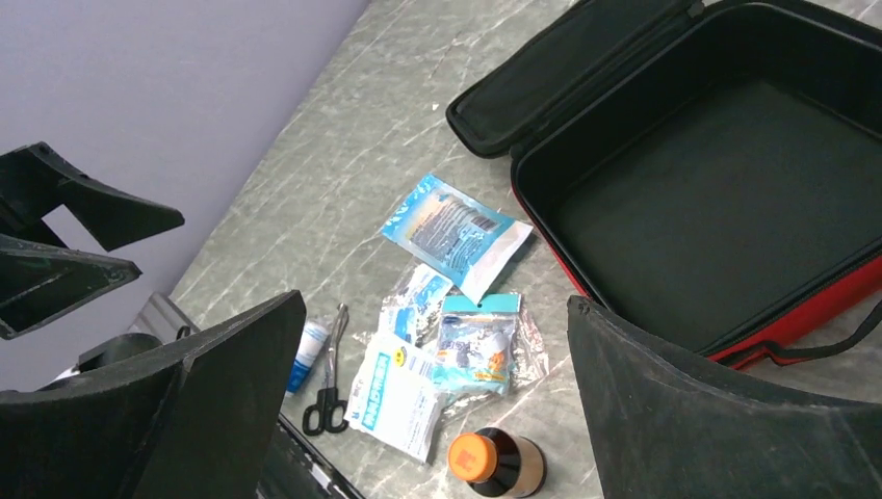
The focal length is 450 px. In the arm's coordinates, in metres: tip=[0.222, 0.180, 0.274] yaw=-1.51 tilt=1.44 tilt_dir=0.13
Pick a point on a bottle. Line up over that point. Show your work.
Bottle: at (494, 460)
Spot straight below the gripper: (607, 427)
Offset right in the picture ≈ -0.058 m
Offset up in the picture ≈ -0.028 m
Picture right, in the arm's axes = (cos(yaw), sin(yaw)) = (cos(-1.51), sin(-1.51)) = (0.061, -0.998)
Picture up, in the arm's axes = (-sin(yaw), cos(yaw)) = (0.998, 0.061)
Move = offset right × picture right + offset up × picture up = -0.058 × (0.061, -0.998) + (-0.028) × (0.998, 0.061) = (-0.031, 0.056) m
Target = tip + move = (0.222, 0.180) + (-0.031, 0.056) = (0.191, 0.236) m
Length of the move = √((-0.031)² + 0.056²) = 0.064 m
Lined up to begin with (within 0.02 m)? 0.064 ≥ 0.02, so no
